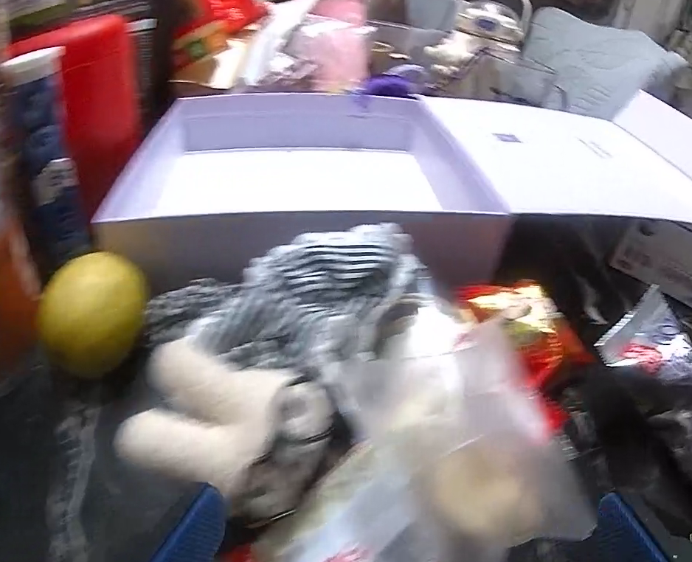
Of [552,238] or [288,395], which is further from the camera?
[552,238]

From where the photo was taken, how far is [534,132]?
0.342m

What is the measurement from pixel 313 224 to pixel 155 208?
15.8cm

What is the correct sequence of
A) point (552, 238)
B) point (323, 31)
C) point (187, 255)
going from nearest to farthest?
point (187, 255) → point (552, 238) → point (323, 31)

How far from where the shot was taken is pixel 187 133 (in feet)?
1.277

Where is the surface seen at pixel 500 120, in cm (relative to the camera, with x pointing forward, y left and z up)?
(35.8, -12.7, 14.2)

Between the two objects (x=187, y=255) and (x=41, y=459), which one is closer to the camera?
(x=41, y=459)

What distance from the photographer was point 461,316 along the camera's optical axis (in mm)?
214

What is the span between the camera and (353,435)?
0.169 meters

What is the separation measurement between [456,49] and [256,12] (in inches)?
9.81

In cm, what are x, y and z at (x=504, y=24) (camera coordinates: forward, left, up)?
(48.4, -18.4, 33.4)

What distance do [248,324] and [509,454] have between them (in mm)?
100

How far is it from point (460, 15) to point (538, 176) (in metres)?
0.372

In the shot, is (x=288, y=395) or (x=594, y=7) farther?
(x=594, y=7)

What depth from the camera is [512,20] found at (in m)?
0.491

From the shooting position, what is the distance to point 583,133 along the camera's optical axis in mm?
361

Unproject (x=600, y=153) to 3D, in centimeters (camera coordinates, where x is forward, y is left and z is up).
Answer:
(32.0, -20.2, 11.3)

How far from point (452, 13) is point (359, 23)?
34.8cm

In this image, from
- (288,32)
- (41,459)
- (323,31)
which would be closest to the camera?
(41,459)

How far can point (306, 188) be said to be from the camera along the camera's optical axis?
35.4cm

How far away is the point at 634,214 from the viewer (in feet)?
0.791

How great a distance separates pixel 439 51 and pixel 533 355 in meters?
0.477

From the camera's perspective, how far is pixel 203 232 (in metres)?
0.221
